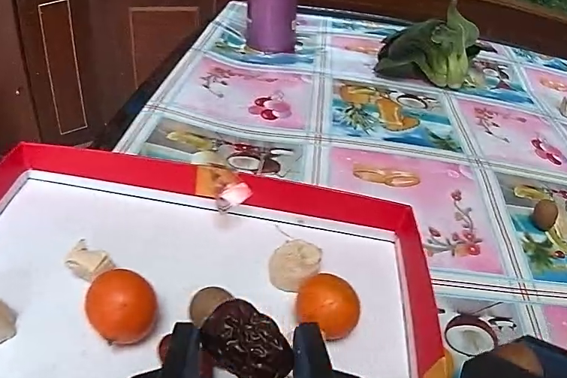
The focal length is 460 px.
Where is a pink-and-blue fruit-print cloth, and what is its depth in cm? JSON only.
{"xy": [510, 146], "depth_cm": 39.7}
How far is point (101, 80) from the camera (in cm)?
150.3
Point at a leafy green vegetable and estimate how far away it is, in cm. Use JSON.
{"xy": [432, 49], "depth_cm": 46.5}
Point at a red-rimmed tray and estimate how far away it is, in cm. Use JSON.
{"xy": [424, 297], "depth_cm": 22.5}
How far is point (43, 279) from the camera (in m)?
0.235
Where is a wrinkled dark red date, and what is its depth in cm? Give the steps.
Location: (248, 354)
Edges: (225, 368), (273, 320)
Apparent size = sqrt((273 - 225)^2 + (368 - 320)^2) = 68 px
Real size: about 1.8 cm
Distance from the camera = focal length * real size / apparent size = 460 * 1.8 / 68 = 12.2 cm
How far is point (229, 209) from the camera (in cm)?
29.2
